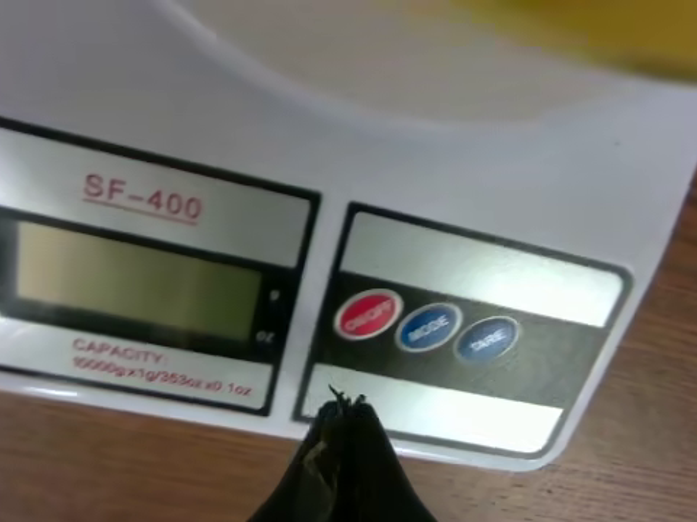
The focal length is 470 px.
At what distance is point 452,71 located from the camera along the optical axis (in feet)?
0.273

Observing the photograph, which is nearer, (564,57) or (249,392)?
(564,57)

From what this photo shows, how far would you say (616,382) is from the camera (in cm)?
13.9

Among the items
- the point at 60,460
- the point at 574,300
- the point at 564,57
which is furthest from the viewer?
the point at 60,460

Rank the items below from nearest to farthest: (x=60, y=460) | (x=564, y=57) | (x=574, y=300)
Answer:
1. (x=564, y=57)
2. (x=574, y=300)
3. (x=60, y=460)

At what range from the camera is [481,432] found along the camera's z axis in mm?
120

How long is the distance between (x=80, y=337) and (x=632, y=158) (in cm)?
12.7

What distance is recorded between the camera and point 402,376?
113mm

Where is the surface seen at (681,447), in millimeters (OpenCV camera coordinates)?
(106, 59, 146)

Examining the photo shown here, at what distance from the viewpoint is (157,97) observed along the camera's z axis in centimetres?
8.9

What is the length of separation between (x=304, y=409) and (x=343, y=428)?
0.121 ft

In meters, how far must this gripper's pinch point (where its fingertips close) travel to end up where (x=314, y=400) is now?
0.021

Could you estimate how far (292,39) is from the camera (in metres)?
0.079

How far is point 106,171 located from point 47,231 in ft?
0.060

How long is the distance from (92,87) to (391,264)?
0.068m

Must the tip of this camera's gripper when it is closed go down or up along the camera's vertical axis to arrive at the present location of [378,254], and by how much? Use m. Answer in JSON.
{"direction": "up", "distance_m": 0.035}

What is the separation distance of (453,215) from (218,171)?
1.94 inches

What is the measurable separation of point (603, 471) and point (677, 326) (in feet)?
0.167

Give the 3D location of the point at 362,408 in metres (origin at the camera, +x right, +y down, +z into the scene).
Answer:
(0.003, 0.028, 0.088)

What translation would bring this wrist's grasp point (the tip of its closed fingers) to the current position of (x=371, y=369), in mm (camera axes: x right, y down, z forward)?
(5, -8, 16)

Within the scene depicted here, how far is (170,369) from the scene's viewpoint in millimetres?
109

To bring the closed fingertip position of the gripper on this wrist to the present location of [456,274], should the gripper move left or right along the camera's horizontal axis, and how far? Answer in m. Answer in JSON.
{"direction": "right", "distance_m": 0.023}

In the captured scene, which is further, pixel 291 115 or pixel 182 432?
pixel 182 432

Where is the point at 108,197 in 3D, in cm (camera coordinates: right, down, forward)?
(-4.8, -1.3, 9.5)

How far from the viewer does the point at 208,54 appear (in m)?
0.084

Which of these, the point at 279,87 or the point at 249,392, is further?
the point at 249,392

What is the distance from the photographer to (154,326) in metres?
0.105
